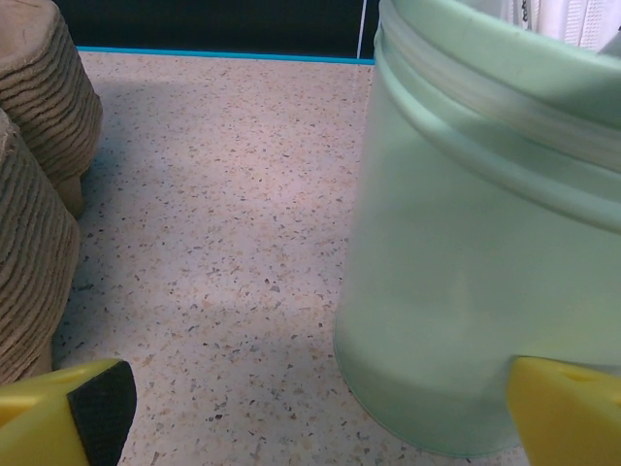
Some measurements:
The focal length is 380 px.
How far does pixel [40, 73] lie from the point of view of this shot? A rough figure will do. 168 mm
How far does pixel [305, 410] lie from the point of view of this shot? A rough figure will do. 166 mm
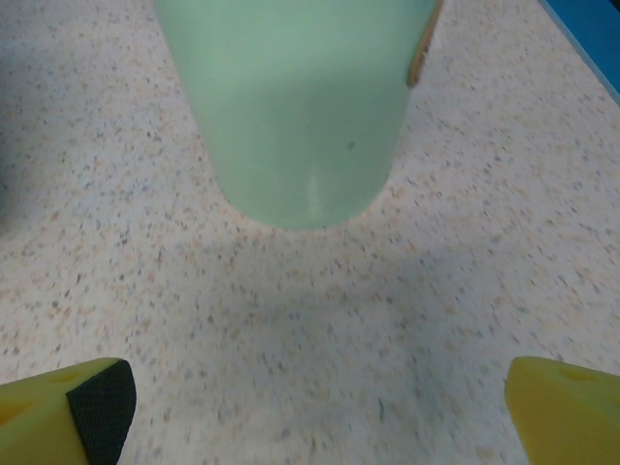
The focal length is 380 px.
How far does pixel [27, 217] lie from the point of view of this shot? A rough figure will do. 206 mm
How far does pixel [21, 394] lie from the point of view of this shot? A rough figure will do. 72 mm
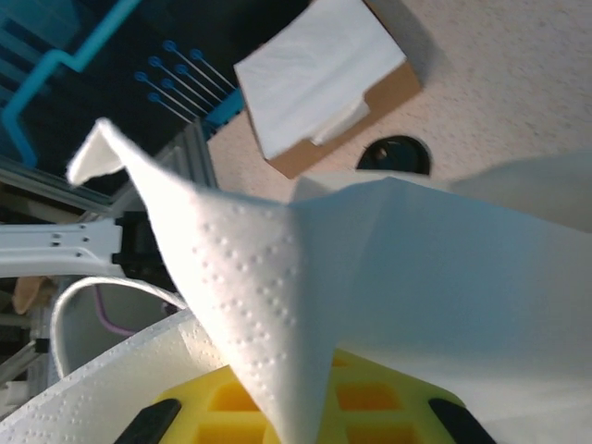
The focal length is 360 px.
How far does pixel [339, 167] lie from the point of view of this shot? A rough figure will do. 471 mm
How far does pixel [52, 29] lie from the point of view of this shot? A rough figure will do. 509 mm
